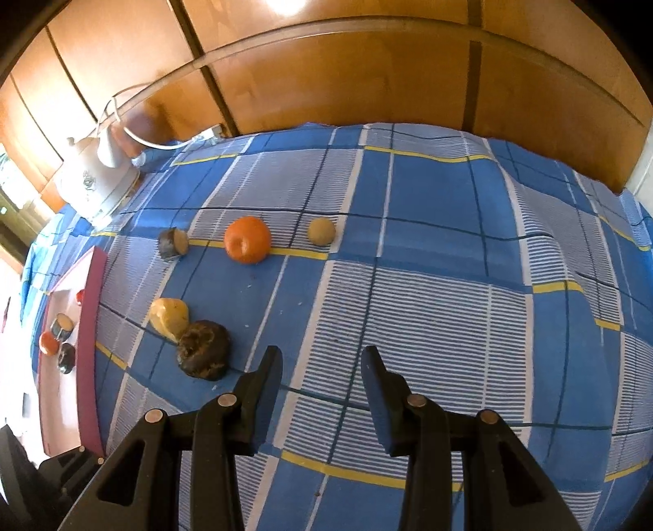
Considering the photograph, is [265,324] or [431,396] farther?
[265,324]

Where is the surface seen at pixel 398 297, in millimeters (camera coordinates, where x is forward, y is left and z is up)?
(181, -58, -9)

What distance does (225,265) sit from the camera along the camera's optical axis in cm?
22.6

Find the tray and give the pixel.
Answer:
(92, 326)

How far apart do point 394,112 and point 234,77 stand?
0.253m

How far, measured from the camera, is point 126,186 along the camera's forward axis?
1.110 ft

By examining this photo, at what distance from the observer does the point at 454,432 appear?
0.063 meters

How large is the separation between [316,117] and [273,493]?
1.473 feet

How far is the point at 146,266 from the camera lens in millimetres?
251

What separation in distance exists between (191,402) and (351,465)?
132 millimetres

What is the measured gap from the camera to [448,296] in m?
0.173

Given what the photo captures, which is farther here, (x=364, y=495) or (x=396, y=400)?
(x=364, y=495)

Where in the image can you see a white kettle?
(96, 179)

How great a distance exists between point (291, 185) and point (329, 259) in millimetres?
110

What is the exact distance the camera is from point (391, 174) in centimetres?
24.0

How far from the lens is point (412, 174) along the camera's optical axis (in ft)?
0.773

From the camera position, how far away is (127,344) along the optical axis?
0.669ft

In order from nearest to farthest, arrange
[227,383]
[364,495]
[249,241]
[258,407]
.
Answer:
[258,407] → [364,495] → [227,383] → [249,241]

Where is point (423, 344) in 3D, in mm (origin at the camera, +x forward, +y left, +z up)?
(161, -71, -41)
